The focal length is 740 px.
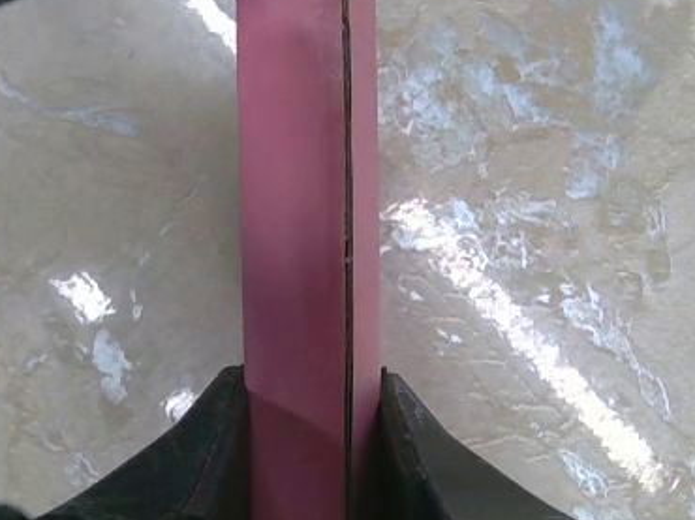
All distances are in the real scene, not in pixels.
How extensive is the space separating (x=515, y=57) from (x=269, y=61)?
107 mm

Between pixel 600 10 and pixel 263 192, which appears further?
pixel 600 10

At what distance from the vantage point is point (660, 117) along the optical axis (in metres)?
0.217

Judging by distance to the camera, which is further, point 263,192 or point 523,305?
point 523,305

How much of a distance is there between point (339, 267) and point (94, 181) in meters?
0.114

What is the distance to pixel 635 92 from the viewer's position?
21.7 centimetres

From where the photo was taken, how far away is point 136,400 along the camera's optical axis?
0.210 metres

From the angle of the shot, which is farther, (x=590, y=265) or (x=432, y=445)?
(x=590, y=265)

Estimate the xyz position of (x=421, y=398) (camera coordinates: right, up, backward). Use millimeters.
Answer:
(21, -40, -211)

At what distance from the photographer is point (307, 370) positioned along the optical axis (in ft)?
0.419

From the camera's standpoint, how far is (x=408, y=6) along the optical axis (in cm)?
21.8

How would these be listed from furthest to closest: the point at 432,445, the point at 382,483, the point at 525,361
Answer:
the point at 525,361
the point at 382,483
the point at 432,445

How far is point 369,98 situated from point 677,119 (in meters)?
0.120

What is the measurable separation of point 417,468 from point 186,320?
13.3 cm

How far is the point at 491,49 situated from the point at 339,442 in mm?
137

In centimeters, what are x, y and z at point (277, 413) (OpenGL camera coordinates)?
(-1.2, -2.7, -12.7)

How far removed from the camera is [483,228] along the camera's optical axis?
0.214m

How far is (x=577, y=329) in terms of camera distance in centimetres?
21.2

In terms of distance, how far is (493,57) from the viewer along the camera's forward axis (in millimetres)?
217

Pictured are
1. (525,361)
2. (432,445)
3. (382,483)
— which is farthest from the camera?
(525,361)

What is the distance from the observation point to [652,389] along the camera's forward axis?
0.211m

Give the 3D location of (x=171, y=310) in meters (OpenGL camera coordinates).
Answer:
(-0.051, -0.015, -0.212)
